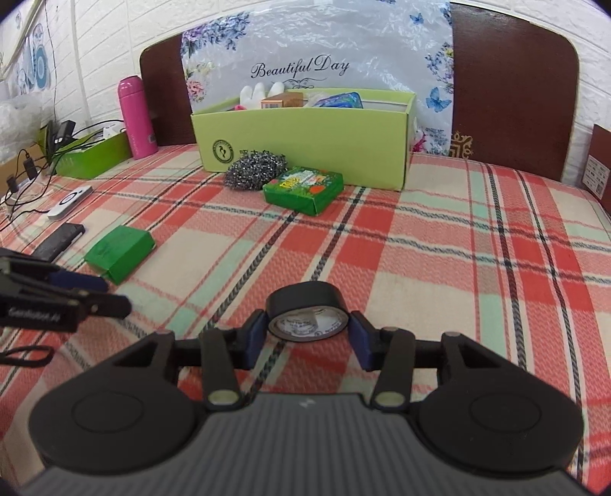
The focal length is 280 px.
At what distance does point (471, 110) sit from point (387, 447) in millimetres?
437

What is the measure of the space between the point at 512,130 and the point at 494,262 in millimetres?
264

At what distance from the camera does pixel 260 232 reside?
260mm

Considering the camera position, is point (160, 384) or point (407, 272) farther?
point (407, 272)

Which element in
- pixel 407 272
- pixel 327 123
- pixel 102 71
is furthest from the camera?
pixel 102 71

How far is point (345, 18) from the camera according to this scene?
12.24 inches

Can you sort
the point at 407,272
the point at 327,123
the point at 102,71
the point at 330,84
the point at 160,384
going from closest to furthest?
the point at 160,384 → the point at 407,272 → the point at 327,123 → the point at 330,84 → the point at 102,71

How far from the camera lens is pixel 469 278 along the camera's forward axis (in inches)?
7.62

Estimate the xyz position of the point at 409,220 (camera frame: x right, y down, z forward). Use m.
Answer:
(0.096, -0.029, 0.255)

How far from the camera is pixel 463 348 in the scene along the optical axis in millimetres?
79

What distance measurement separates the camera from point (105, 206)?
1.164 ft

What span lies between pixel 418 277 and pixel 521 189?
228 mm

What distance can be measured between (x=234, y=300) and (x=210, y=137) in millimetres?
248

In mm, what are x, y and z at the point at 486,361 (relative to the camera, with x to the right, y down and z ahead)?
(54, 33, 68)

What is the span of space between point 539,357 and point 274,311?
0.569ft

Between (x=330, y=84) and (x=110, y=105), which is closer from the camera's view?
(x=330, y=84)

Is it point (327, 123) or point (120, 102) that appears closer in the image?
point (327, 123)

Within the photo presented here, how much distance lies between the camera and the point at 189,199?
0.329m

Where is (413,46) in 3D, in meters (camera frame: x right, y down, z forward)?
(0.150, -0.288, 0.304)

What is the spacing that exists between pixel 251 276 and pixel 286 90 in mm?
347

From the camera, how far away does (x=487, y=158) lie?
1.180 ft

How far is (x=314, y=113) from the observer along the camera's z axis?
27.0 centimetres

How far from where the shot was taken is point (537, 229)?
0.227 m
